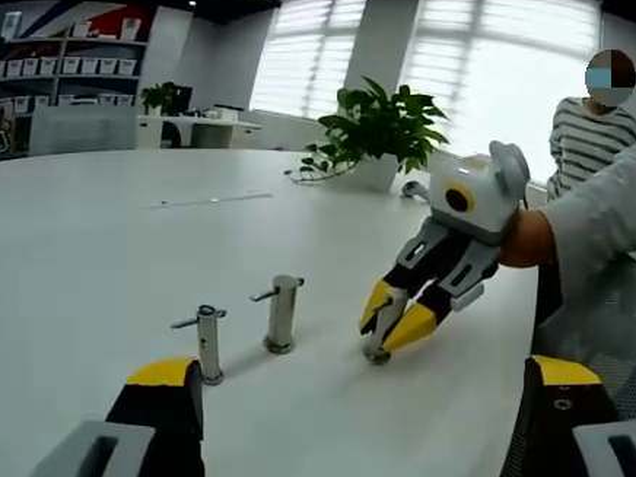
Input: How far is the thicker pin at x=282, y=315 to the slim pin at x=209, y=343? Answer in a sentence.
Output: Going straight from the thicker pin at x=282, y=315 to the slim pin at x=209, y=343 covers 7 cm.
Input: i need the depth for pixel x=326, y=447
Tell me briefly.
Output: Pixel x=326, y=447 has a depth from the camera of 17 cm.
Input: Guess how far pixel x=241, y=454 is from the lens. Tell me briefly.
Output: The camera sees pixel x=241, y=454 at a depth of 15 cm.
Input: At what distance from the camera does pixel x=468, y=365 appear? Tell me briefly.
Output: Along the camera's viewing axis, pixel x=468, y=365 is 26 cm out.
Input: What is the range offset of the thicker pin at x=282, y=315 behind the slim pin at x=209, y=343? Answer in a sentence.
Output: How much farther the thicker pin at x=282, y=315 is than the slim pin at x=209, y=343 from the camera: 5 cm.
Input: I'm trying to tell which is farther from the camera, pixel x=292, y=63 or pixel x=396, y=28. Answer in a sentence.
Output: As for pixel x=292, y=63 and pixel x=396, y=28, the farther away is pixel x=292, y=63.
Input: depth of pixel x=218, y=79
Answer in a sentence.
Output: The estimated depth of pixel x=218, y=79 from the camera is 455 cm.
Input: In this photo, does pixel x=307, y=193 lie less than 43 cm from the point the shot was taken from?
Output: no
